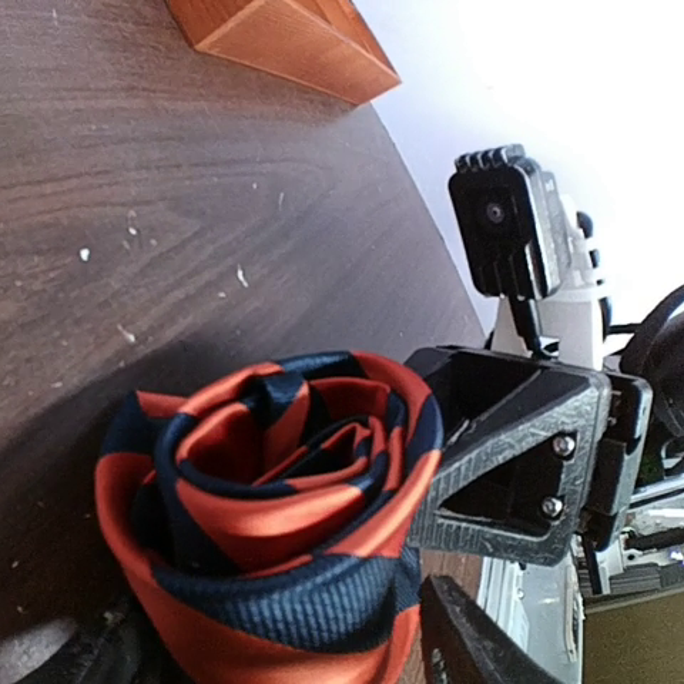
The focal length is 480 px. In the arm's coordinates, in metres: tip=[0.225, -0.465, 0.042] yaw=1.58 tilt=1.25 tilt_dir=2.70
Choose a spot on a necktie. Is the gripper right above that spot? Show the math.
Necktie: at (260, 498)
Going straight down, the gripper lands at: (291, 601)
Offset right in the image ≈ -0.028 m
Offset up in the image ≈ 0.014 m
Image right, in the arm's axes = (cos(yaw), sin(yaw)) = (cos(1.58), sin(1.58)) = (-0.009, 1.000)
Image up, in the arm's axes = (-sin(yaw), cos(yaw)) = (-1.000, -0.009)
Move = offset right × image right + offset up × image up = -0.028 × (-0.009, 1.000) + 0.014 × (-1.000, -0.009) = (-0.014, -0.028) m
Goal = tip + move = (0.225, -0.465) + (-0.014, -0.028) = (0.211, -0.493) m
Distance to move = √((-0.014)² + (-0.028)²) = 0.031 m
Lined up (within 0.02 m)? 0.031 ≥ 0.02, so no
